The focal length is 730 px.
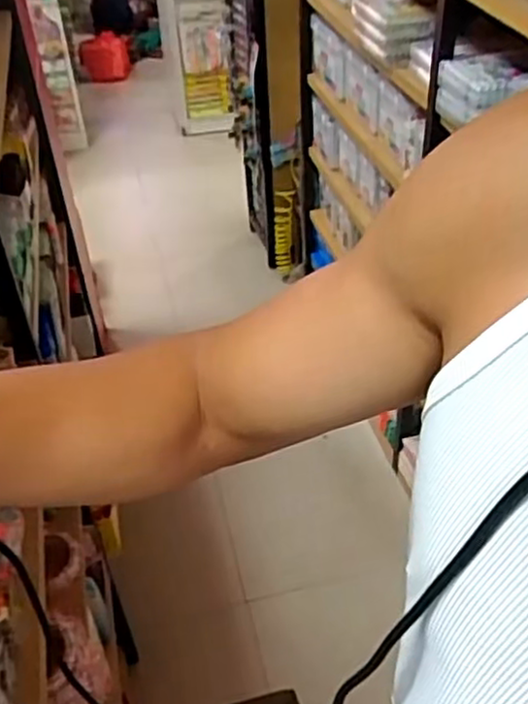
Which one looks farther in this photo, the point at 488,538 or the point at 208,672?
the point at 208,672

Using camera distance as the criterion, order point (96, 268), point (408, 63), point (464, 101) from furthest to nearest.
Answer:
1. point (96, 268)
2. point (408, 63)
3. point (464, 101)

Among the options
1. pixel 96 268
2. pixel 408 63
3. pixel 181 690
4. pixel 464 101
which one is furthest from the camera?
pixel 96 268

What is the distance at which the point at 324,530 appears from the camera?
1.685 m

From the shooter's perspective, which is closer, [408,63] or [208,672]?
[408,63]

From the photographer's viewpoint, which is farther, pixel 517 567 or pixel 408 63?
pixel 408 63

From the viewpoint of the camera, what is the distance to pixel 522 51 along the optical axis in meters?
1.235

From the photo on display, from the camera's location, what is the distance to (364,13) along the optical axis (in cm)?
158.8

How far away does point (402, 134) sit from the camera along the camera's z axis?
1568 mm

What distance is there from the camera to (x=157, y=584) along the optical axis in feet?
5.275

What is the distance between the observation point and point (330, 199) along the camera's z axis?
7.266 feet

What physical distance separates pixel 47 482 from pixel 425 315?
0.211m

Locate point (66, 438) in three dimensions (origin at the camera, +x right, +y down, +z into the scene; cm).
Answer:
(-10.1, 4.5, 38.1)

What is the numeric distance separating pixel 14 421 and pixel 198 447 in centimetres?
11.1

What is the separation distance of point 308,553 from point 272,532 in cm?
10.6

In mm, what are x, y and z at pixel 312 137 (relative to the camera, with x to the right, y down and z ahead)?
(141, -623, 2131)

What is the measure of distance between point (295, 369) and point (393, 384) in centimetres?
5.5

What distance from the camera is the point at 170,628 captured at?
1.635 m

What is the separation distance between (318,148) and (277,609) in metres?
1.285

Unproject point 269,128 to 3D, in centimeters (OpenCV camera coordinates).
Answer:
(2.1, -77.6, 256.0)

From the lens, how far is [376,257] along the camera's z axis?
0.339m

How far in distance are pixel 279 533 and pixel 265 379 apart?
52.16 inches

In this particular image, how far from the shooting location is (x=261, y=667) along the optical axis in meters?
1.700
